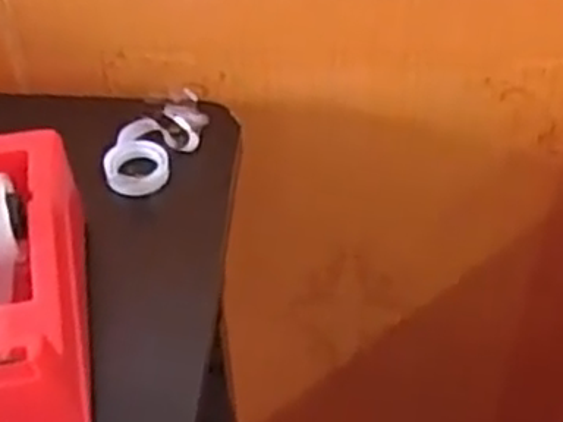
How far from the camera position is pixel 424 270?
0.78 m

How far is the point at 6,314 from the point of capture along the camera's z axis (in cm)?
40.1

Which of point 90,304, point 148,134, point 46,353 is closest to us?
point 46,353

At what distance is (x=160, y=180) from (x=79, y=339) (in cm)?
13.6

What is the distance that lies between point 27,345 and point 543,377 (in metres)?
0.63

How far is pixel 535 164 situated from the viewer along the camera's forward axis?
68.2 cm

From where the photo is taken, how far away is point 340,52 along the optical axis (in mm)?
626

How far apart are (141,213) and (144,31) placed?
0.14m

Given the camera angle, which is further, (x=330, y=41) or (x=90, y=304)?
(x=330, y=41)

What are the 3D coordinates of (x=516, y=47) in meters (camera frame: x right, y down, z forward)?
(0.157, -0.109, 0.603)

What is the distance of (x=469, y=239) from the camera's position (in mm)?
754

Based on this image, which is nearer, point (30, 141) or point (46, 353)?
point (46, 353)

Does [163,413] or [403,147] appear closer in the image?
[163,413]

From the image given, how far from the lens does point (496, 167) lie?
2.242 feet

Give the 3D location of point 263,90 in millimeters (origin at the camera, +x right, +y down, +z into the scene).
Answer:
(-12, -85, 649)

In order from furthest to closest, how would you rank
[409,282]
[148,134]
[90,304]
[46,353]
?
[409,282] → [148,134] → [90,304] → [46,353]

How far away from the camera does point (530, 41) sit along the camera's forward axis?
23.57 inches

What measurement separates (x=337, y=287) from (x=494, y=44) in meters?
0.26

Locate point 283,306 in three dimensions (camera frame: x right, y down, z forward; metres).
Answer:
(0.003, 0.085, 0.817)

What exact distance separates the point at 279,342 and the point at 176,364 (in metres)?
0.39

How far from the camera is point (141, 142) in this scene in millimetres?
560

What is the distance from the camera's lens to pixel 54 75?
0.64m

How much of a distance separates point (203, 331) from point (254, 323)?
1.204 ft
